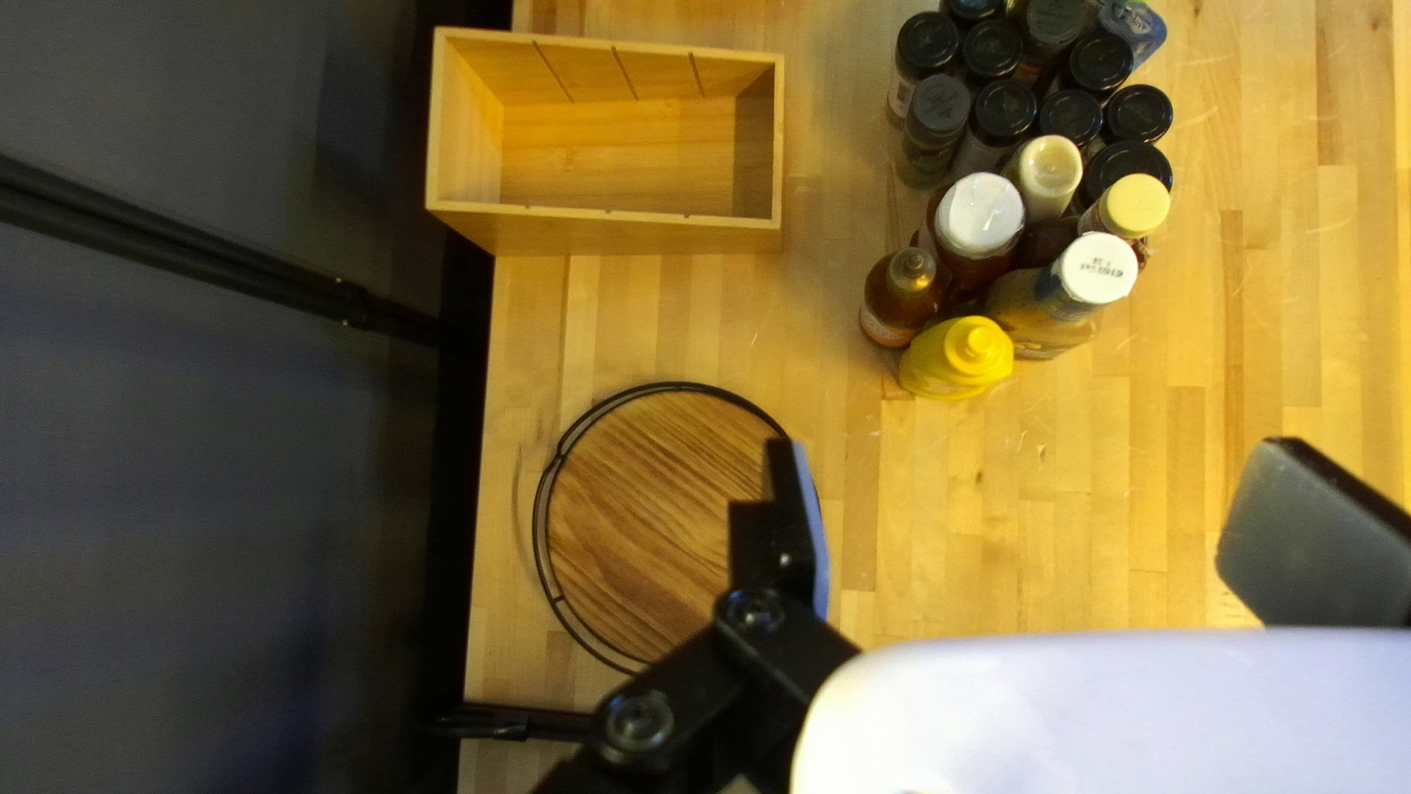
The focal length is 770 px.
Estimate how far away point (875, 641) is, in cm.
64.0
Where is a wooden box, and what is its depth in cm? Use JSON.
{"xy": [605, 153], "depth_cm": 70.0}
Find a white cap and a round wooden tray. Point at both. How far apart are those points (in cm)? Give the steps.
White cap: pixel (982, 205), depth ≈ 51.0 cm
Round wooden tray: pixel (658, 459), depth ≈ 65.4 cm
Offset across the image ≈ 28.4 cm
Depth offset = 65.4 − 51.0 = 14.4 cm
Total distance = √(offset across the image² + depth offset²) = √(28.4² + 14.4²) = 31.8 cm
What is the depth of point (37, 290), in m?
0.468
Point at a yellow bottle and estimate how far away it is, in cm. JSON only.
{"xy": [957, 356], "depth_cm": 51.6}
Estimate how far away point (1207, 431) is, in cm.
61.6
